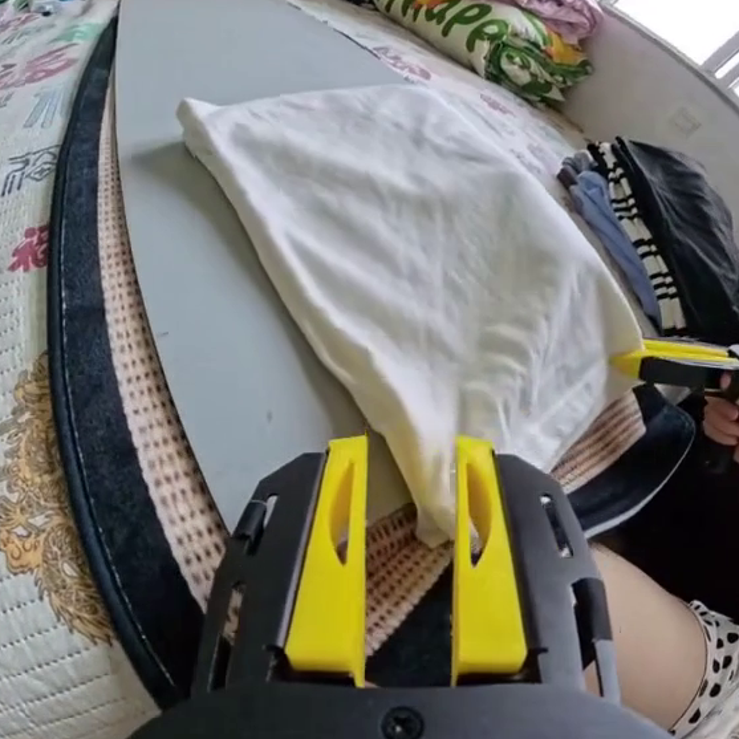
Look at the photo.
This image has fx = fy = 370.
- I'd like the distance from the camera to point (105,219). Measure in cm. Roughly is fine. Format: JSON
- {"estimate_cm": 24}
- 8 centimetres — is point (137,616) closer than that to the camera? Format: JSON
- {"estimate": false}
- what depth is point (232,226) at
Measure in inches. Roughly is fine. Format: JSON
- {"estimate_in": 11}
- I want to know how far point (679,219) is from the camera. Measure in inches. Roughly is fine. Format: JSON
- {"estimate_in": 20}
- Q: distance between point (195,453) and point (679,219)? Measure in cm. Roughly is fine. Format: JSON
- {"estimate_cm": 80}
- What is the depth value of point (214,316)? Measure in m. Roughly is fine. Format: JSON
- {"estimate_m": 0.23}
